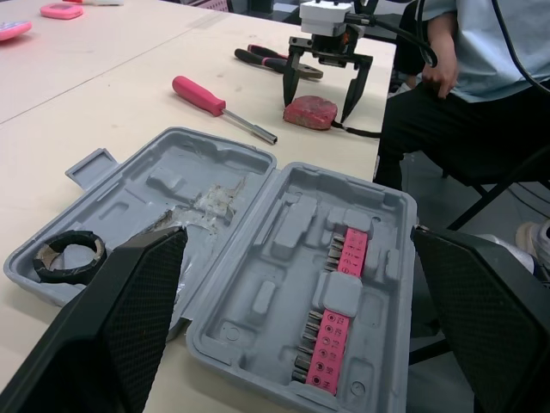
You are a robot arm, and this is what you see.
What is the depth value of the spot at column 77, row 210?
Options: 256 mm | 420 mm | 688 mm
256 mm
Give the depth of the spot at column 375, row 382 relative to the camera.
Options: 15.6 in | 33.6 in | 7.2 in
7.2 in
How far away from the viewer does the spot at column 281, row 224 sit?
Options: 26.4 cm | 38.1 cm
26.4 cm
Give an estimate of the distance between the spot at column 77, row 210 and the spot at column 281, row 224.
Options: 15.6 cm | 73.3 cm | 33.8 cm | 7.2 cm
15.6 cm
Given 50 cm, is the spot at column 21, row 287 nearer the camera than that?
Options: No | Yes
Yes
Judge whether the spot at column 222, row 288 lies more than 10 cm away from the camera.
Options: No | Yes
Yes
